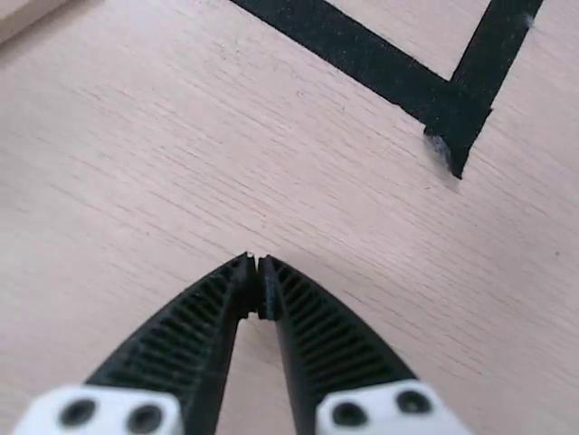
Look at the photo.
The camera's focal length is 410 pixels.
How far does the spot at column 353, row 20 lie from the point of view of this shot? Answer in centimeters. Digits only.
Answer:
14.7
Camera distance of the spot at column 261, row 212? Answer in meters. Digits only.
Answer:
0.140
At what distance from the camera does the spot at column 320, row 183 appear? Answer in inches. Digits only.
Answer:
5.6
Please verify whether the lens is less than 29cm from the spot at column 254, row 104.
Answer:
Yes
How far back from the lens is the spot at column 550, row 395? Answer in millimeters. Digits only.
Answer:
152
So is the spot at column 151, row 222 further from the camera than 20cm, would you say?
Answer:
No
